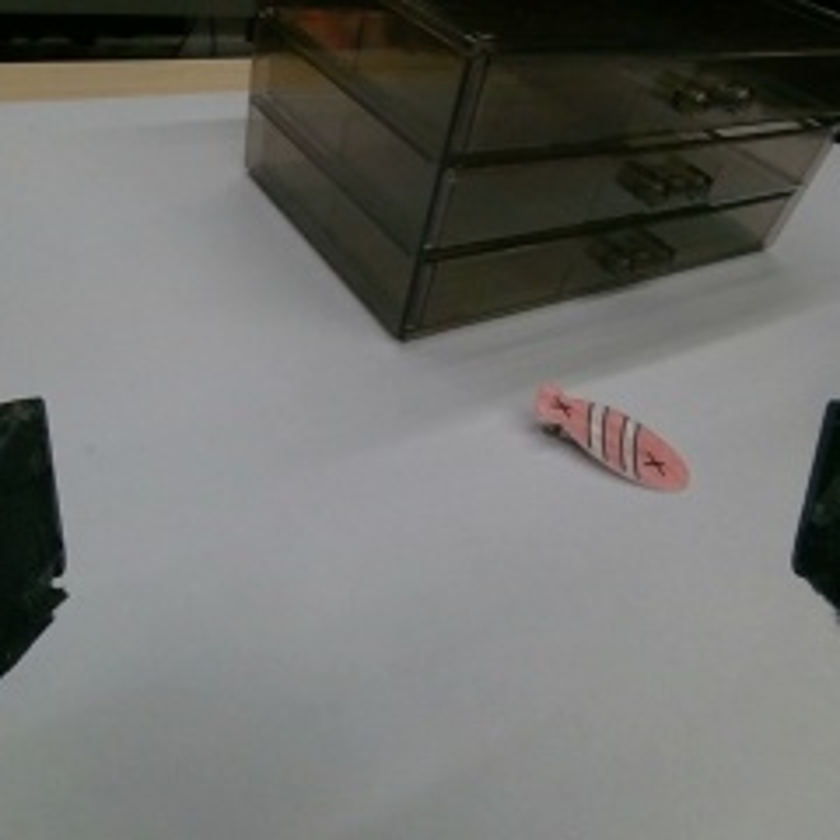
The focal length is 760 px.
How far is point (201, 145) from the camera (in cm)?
36.1
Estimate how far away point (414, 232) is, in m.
0.252
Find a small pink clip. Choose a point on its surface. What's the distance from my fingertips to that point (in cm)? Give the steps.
Where the fingertips would meet: at (443, 470), depth ≈ 11.4 cm
Small pink clip: at (628, 446), depth ≈ 25.4 cm
Forward = object depth - fingertip depth = 25.4 - 11.4 = 14.0 cm
Right of the fingertips ≈ 7.4 cm
Down from the fingertips ≈ 0.1 cm
Straight-line distance = √(forward² + right² + down²) = √(14.0² + 7.4² + 0.1²) = 15.8 cm
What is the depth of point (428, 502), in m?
0.227
